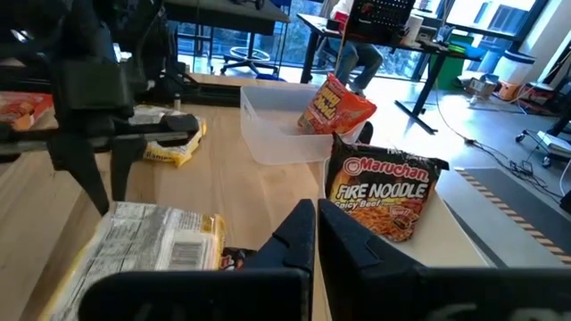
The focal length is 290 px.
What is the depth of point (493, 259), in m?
1.601
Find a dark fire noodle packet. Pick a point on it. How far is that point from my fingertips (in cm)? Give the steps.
Where the fingertips would meet: at (319, 210), depth ≈ 10.9 cm
Dark fire noodle packet: at (385, 191), depth ≈ 34.7 cm
Ahead = object depth − fingertip depth = 34.7 − 10.9 = 23.8 cm
Right of the fingertips ≈ 10.2 cm
Down from the fingertips ≈ 1.8 cm
Straight-line distance = √(ahead² + right² + down²) = √(23.8² + 10.2² + 1.8²) = 26.0 cm
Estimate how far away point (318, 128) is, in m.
0.521
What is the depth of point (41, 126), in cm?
42.9
